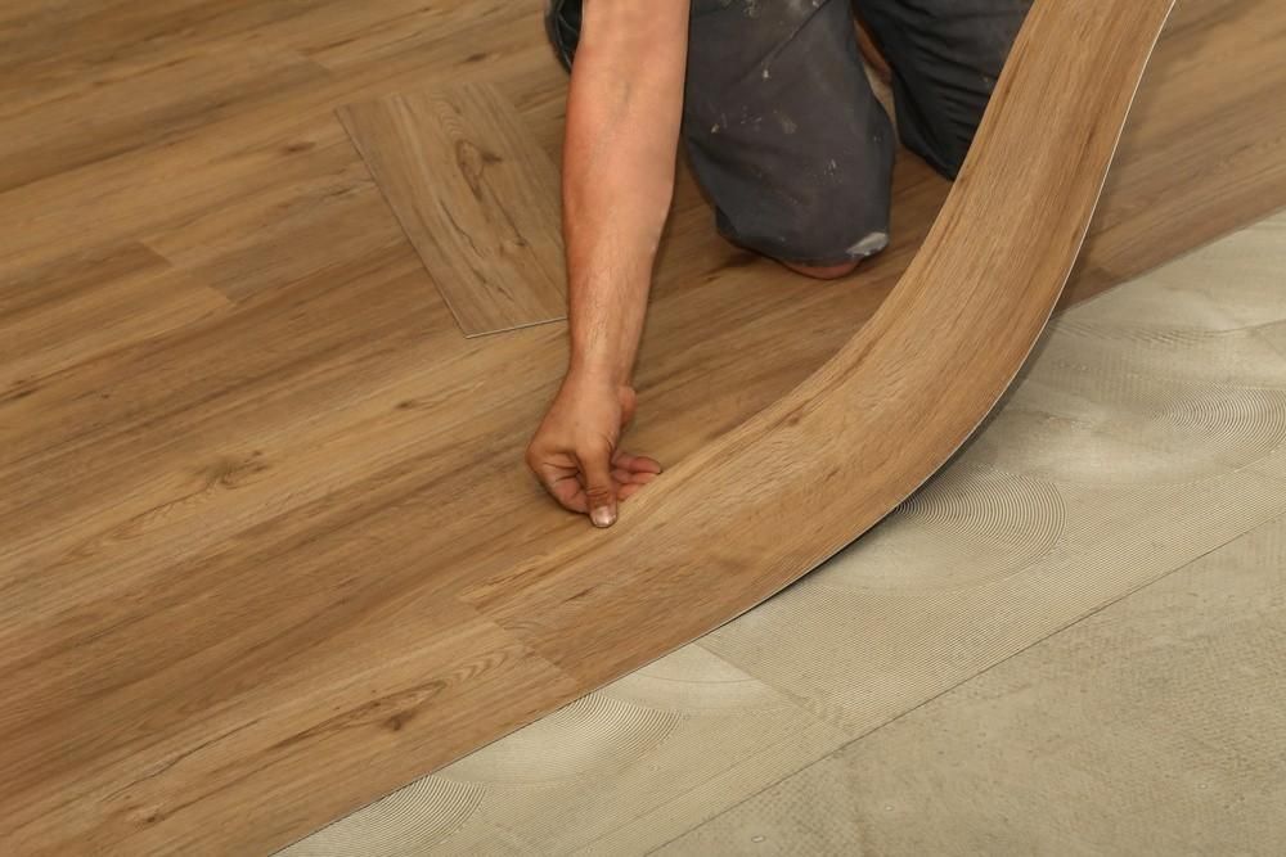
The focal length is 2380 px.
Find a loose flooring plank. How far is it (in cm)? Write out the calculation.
Position in the image: (471, 199)
Endpoints: (407, 94), (543, 320)
Span in the image = sqrt((543 - 407)^2 + (320 - 94)^2) = 264 px
Actual span ≈ 25.0 cm
Distance = focal length * actual span / span in the image = 2380 * 25.0 / 264 = 225.4 cm
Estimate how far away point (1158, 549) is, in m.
1.65
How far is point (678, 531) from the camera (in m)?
1.74
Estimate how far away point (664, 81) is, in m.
1.86
